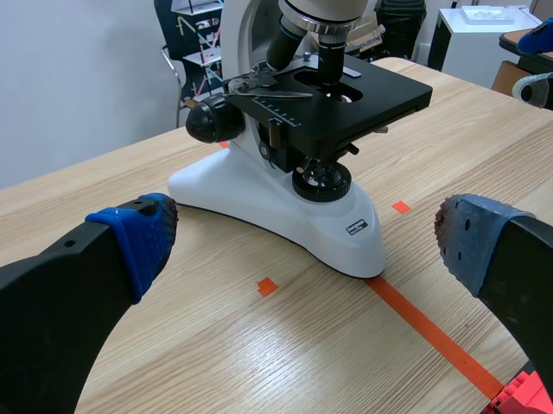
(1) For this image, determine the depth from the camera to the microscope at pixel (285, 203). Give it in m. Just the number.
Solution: 0.378
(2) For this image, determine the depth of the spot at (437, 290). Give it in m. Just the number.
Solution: 0.360
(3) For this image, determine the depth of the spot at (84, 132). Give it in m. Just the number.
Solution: 1.350
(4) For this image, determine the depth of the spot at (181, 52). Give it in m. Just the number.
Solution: 1.294
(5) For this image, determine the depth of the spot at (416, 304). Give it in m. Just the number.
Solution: 0.350
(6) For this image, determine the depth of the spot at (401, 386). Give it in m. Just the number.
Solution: 0.292
